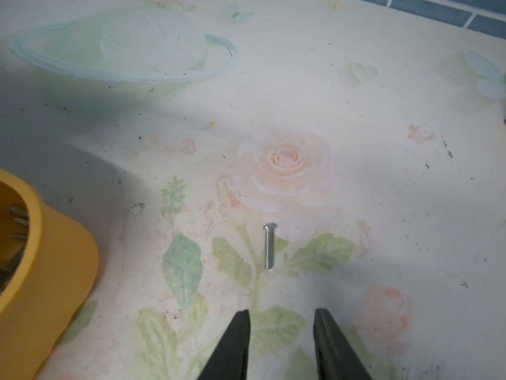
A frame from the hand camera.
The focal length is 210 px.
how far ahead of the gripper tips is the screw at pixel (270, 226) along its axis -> Still 95 mm.
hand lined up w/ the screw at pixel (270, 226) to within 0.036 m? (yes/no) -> yes
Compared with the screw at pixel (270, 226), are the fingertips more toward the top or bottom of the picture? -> The fingertips are nearer the bottom of the picture than the screw at pixel (270, 226).
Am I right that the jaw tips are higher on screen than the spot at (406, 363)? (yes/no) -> Yes.
